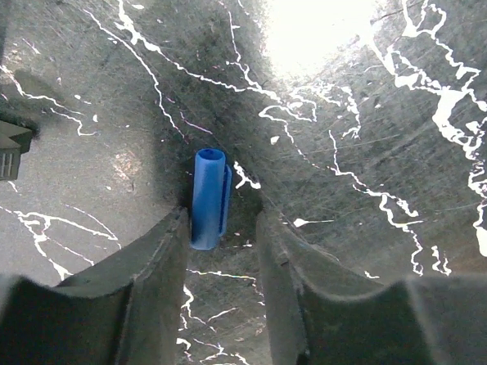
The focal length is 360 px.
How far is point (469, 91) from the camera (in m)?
0.130
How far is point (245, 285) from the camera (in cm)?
17.4
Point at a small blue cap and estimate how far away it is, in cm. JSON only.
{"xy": [211, 197], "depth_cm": 13.6}
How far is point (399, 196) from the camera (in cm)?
15.2
